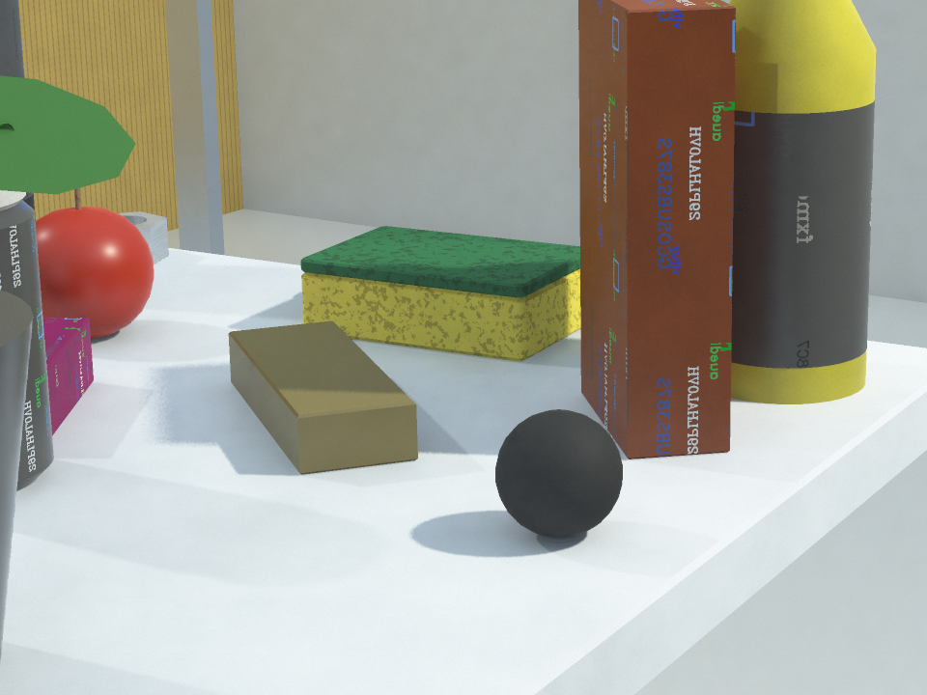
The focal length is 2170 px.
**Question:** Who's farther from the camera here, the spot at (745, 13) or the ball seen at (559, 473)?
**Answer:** The spot at (745, 13) is the farther one.

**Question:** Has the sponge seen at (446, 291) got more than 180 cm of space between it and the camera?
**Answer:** no

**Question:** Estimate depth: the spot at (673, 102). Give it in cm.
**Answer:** 76.9 cm, roughly.

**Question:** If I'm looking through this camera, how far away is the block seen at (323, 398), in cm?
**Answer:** Maybe 80.8 cm.

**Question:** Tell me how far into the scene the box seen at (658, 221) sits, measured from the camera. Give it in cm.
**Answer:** Depth: 78.0 cm.

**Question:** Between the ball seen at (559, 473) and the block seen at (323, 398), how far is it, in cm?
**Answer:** It's about 13.4 cm.

